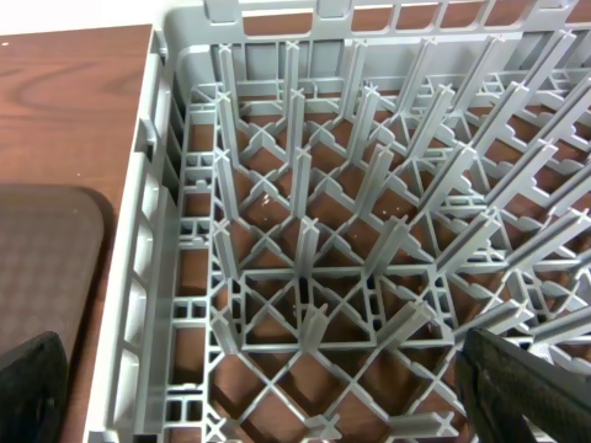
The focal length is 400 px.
Which has the larger depth value, the spot at pixel column 33, row 343 or the spot at pixel column 3, row 235?
The spot at pixel column 3, row 235.
Which one's nearer, the spot at pixel column 543, row 198 or the spot at pixel column 106, row 340?
The spot at pixel column 106, row 340.
distance from camera to the spot at pixel column 431, row 58 in mm? Roughly is fine. Write numbers in words.
Three hundred sixty-five millimetres.
